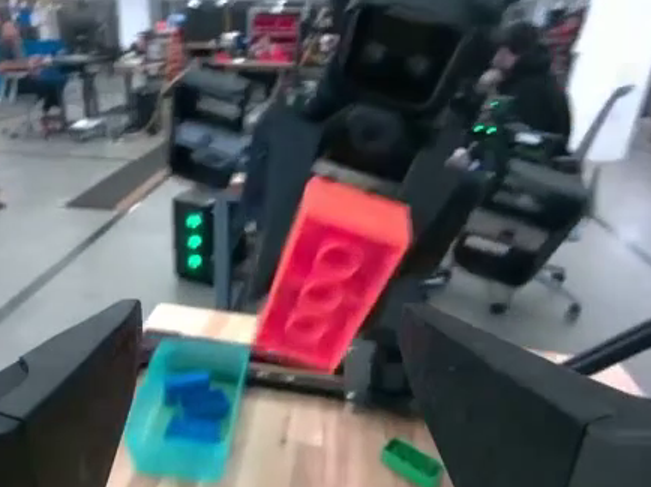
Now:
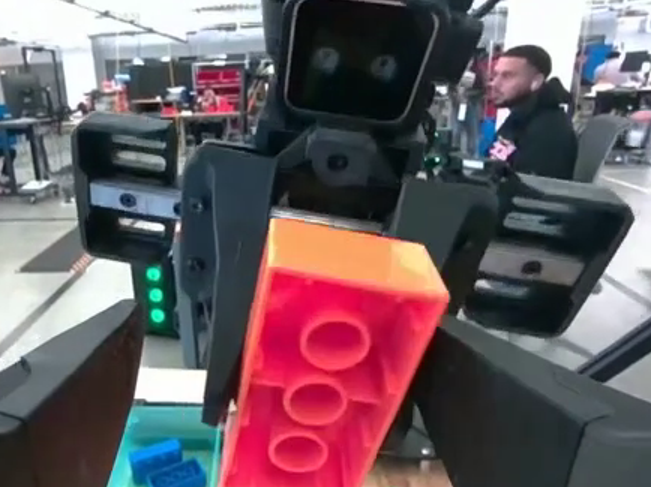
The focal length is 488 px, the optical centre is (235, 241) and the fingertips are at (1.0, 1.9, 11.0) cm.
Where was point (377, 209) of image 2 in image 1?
[395, 172]
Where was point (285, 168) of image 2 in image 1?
[329, 133]
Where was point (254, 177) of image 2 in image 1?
[304, 137]
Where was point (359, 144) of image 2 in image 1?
[388, 122]
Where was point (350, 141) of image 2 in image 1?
[381, 119]
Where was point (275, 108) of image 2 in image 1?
[329, 84]
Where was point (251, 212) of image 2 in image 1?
[298, 163]
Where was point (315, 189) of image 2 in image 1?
[351, 152]
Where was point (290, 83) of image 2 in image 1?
[344, 66]
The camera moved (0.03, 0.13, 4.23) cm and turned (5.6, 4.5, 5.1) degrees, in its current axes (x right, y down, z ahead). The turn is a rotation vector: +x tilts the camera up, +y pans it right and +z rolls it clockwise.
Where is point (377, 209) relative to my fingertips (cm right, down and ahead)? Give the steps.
Match in image 1: (395, 172)
Lens distortion: small
With the camera's turn undone = (395, 172) rotated by (-5.6, -4.5, -5.1) degrees = (348, 209)
Disparity in x = 348 - 377 = -29 px
Pixels from centre = 348 - 235 = 113 px
Depth = (focal length × move right - pixels from centre × move ahead) / disparity = (488 × 0.03 - 113 × 4.23) / (-29) = (14.64 - 477.99) / (-29) = -463.35 / (-29) = 16.0 cm
Right of the camera = (x - centre x) × depth / focal length = (377 - 235) × 16.0 / 488 = 4.7 cm
Down from the camera = (y - centre y) × depth / focal length = (209 - 241) × 16.0 / 488 = -1.0 cm
Offset = (right, down, depth) - fingertips = (4.7, -1.0, 16.0) - (1.0, 1.9, 11.0) = (3.7, -2.9, 5.0) cm
Between the fingers? no
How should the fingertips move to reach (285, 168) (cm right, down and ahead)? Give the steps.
Match in image 1: (329, 133)
Lens distortion: small
With the camera's turn undone = (329, 133) rotated by (-5.6, -4.5, -5.1) degrees = (281, 177)
Disparity in y = 177 - 168 = 9 px, too small to triangulate
Estimated depth ≈ 15.6 cm
Right of the camera = (x - centre x) × depth / focal length = (285 - 235) × 15.6 / 488 = 1.6 cm
Down from the camera = (y - centre y) × depth / focal length = (168 - 241) × 15.6 / 488 = -2.3 cm
Offset = (right, down, depth) - fingertips = (1.6, -2.3, 15.6) - (1.0, 1.9, 11.0) = (0.6, -4.2, 4.6) cm
Between the fingers? no
